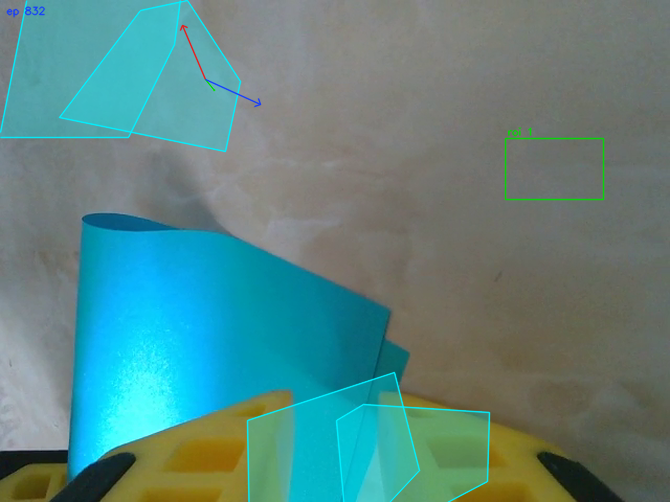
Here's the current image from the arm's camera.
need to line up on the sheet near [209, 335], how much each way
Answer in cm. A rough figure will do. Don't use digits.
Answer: three centimetres left, then zero centimetres up
